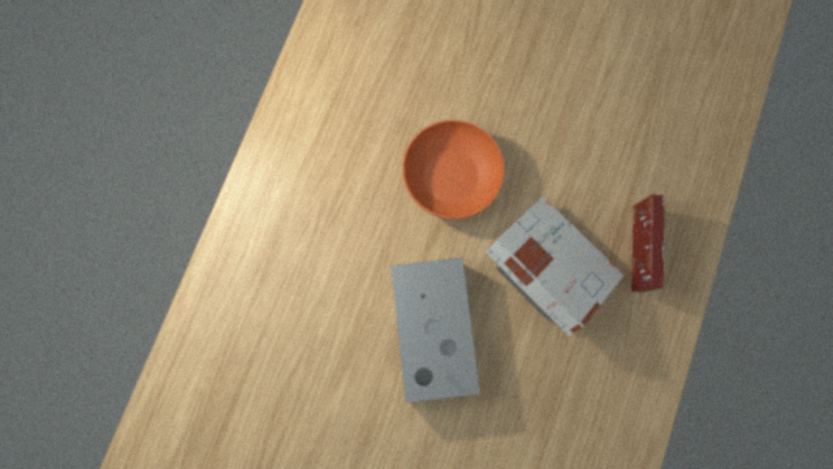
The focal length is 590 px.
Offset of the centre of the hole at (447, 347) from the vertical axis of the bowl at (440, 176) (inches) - 9 inches
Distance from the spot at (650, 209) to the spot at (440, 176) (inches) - 10 inches
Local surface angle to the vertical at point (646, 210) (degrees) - 1 degree
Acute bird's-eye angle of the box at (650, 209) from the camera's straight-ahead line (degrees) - 4 degrees
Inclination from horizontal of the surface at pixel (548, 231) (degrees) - 27 degrees
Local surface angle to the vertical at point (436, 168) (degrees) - 90 degrees
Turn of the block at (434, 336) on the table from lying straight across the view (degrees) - 83 degrees
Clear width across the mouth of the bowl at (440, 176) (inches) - 5 inches
